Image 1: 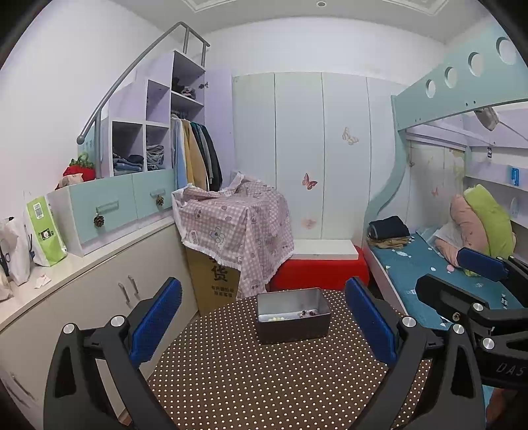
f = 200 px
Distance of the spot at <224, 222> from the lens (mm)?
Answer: Roughly 1023 mm.
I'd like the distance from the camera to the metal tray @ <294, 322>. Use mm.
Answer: Approximately 344 mm.
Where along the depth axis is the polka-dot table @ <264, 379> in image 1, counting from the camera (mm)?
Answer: Around 273 mm.
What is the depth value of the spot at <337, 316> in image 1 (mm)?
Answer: About 423 mm from the camera.
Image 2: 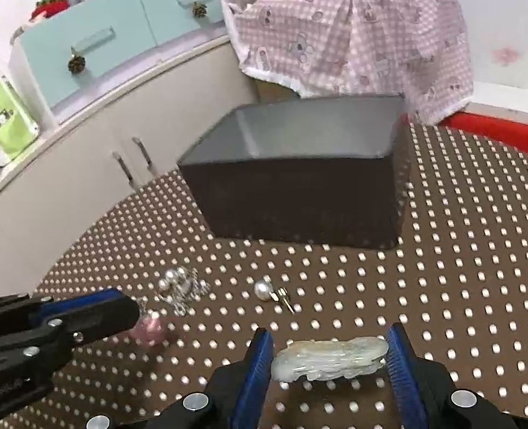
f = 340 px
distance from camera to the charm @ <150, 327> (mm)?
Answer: Roughly 203 mm.
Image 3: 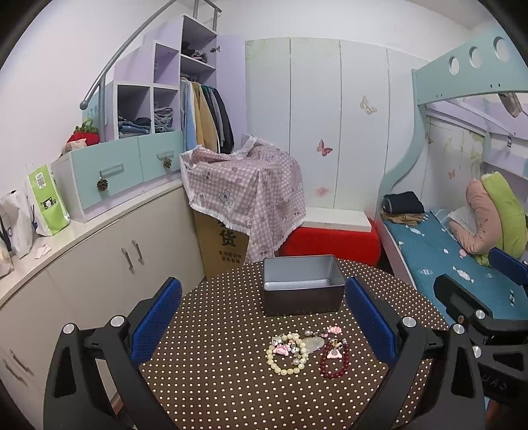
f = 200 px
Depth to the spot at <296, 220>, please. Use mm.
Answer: It's about 1427 mm away.
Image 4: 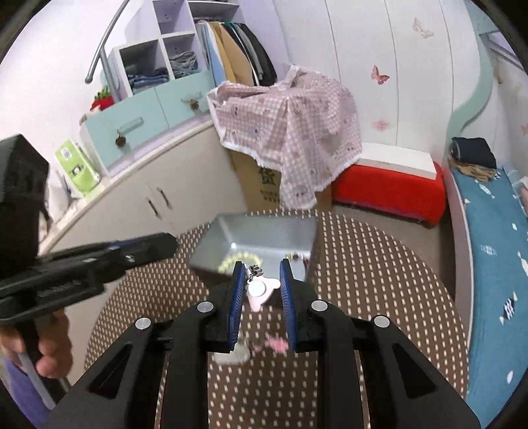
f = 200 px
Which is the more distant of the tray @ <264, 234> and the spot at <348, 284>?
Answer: The tray @ <264, 234> sits farther back.
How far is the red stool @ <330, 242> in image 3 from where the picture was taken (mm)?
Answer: Around 1413 mm.
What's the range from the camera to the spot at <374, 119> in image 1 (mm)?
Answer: 1365 mm from the camera.
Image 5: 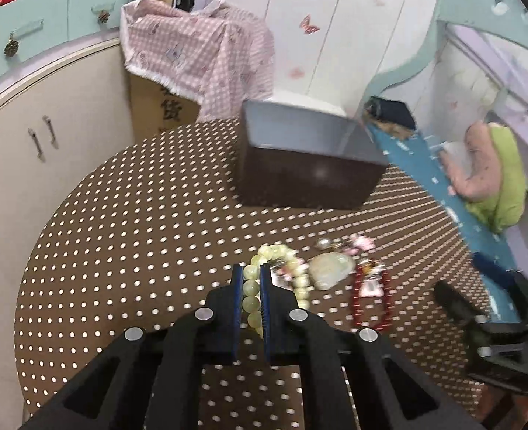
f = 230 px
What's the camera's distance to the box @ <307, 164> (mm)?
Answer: That's 184 mm.
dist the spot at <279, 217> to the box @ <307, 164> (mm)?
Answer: approx 58 mm
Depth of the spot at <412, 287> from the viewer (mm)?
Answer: Roughly 193 mm from the viewpoint.
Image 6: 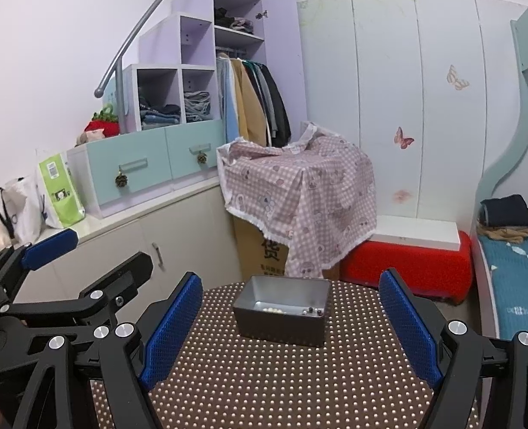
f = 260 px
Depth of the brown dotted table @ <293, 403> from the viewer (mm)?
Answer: 278 mm or so.
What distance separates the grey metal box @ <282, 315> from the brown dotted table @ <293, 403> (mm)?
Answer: About 130 mm.
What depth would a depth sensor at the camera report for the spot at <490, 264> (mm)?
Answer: Close to 845 mm.
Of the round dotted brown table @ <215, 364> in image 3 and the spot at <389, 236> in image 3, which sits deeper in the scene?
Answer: The farther one is the spot at <389, 236> in image 3.
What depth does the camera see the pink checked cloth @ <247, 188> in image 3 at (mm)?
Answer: Roughly 948 mm.
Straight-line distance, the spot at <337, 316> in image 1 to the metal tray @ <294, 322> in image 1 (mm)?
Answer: Just about 145 mm.
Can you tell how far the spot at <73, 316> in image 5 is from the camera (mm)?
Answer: Around 111 mm.
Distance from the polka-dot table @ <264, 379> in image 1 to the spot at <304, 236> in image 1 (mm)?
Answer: Around 1544 mm, point to point.
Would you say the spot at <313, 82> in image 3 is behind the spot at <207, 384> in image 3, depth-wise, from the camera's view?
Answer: yes
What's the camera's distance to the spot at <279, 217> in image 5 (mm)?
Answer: Somewhere near 216 mm.
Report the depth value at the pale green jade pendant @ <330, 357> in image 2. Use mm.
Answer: 106 mm from the camera.
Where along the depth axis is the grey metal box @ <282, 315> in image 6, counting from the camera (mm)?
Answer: Somewhere near 362 mm.
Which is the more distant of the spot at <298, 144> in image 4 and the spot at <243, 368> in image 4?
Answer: It would be the spot at <298, 144> in image 4.
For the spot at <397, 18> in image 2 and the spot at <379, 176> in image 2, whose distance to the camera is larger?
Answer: Farther: the spot at <397, 18> in image 2
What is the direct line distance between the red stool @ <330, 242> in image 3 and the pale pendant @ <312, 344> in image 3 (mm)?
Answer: Looks like 1209 mm.
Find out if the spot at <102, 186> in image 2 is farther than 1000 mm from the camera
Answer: no
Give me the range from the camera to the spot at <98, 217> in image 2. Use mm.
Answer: Looks like 811 mm.
